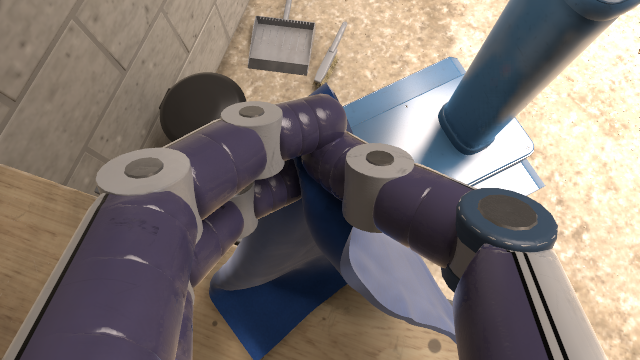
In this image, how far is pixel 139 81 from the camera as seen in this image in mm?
1099

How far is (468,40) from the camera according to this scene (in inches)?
61.72

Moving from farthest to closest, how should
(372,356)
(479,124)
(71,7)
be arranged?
(479,124)
(71,7)
(372,356)

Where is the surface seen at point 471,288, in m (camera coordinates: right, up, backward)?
(0.028, -0.020, -0.071)

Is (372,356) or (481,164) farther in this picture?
(481,164)

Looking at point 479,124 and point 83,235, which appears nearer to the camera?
point 83,235

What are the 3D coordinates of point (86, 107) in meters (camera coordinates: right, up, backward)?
(-0.566, 0.176, -0.935)

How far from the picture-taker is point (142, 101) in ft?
3.74

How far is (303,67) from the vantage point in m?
1.54

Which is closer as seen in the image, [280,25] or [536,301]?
[536,301]

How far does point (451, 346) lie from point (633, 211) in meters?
1.35

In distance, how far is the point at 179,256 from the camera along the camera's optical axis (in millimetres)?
63

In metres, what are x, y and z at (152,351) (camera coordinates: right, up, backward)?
(-0.021, -0.022, -0.049)

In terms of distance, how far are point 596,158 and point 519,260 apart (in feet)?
5.46

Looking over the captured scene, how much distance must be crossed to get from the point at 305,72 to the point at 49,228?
1.21m

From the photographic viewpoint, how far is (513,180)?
1.18 metres

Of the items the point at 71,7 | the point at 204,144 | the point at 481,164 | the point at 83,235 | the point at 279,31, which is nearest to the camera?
the point at 83,235

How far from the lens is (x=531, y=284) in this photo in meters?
0.07

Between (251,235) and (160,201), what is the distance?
0.15 meters

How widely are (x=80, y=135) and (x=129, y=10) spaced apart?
337 millimetres

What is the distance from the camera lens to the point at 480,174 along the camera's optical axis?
3.678 ft

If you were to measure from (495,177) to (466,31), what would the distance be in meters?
0.72

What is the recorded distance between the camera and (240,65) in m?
1.55
